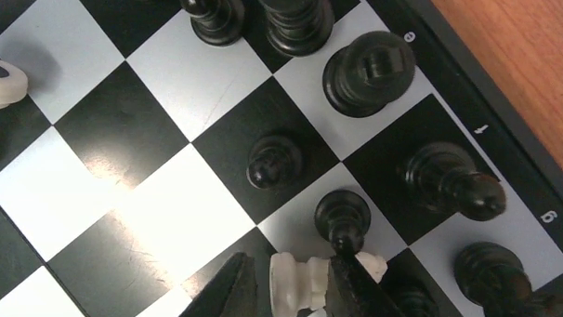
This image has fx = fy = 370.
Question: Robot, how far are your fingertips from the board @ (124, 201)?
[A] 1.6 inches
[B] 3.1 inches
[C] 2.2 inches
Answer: C

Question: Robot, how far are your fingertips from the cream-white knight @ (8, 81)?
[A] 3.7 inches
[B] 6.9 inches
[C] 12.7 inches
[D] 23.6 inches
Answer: A

